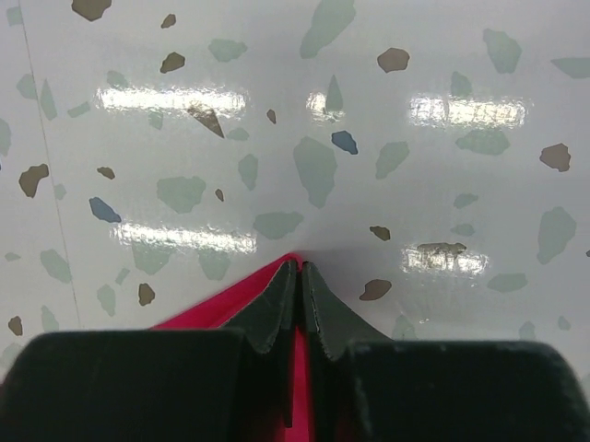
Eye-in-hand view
Input: Estimate the camera's range to the point at (471, 70). No need to be exact. Use a full sentence.
Output: In camera coordinates, the point at (471, 70) has a depth of 121 millimetres.
Input: Which of the point at (234, 203) and the point at (395, 101) is at the front, depth-wise? Use a full sentence.
Output: Checking the point at (234, 203) against the point at (395, 101), the one with less depth is the point at (395, 101).
Input: What is the Euclidean distance between the point at (471, 70) and the point at (235, 200)? No need to be exact. Use a full sentence.
Output: The vector from the point at (471, 70) to the point at (235, 200) has a length of 98 millimetres.
Input: How far from the camera would you say the point at (376, 59) is? No need to be exact. Use a full sentence.
Output: The photo places the point at (376, 59) at a depth of 124 millimetres.
Input: Camera distance of the point at (235, 200)? No need to be exact. Use a full sentence.
Output: In this image, the depth of the point at (235, 200) is roughly 148 millimetres.
Input: Check whether the distance from the camera to the point at (238, 42) exceeds 250 millimetres.
Output: no
Input: How far back from the lens is the point at (468, 252)? No need to be exact. Use a full sentence.
Output: The point at (468, 252) appears at a camera distance of 141 millimetres.
Input: Measure how far the point at (395, 101) and the point at (468, 252) are from each other. No need to be exact. Use a full sentence.
Output: A string stretched from the point at (395, 101) to the point at (468, 252) would measure 64 millimetres.
